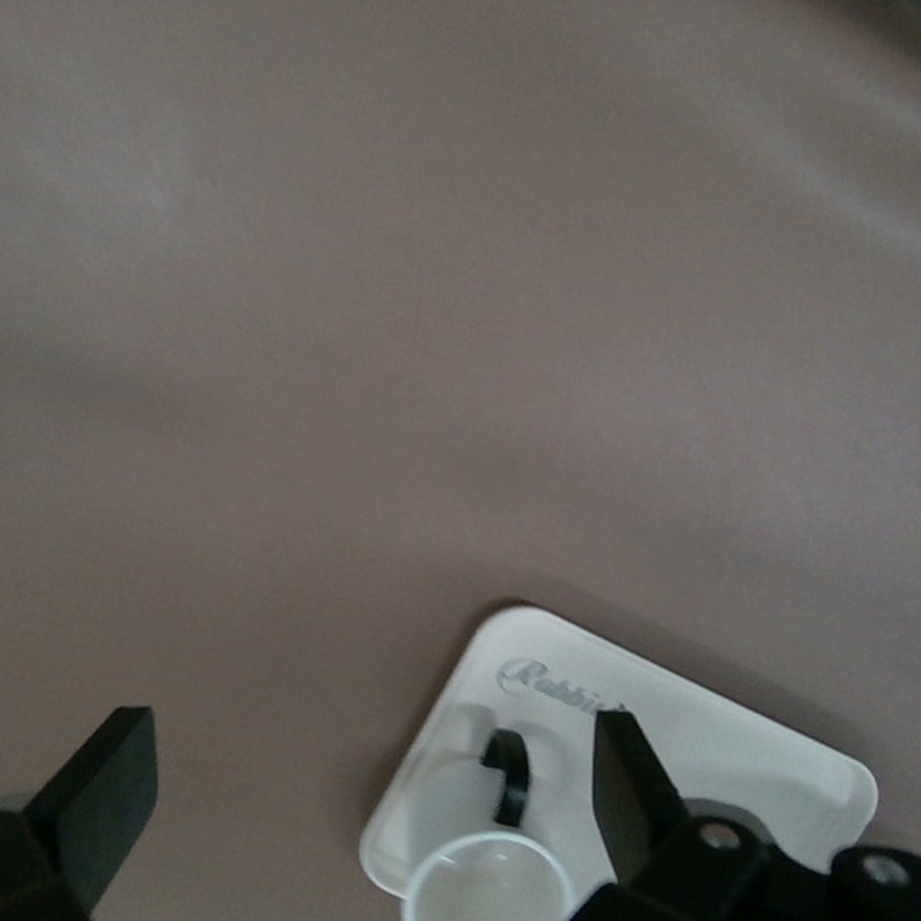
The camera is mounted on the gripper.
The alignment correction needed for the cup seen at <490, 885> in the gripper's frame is 5.5 cm right and 23.3 cm down.
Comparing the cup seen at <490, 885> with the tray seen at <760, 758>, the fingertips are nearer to the cup.
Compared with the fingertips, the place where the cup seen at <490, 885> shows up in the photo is lower.
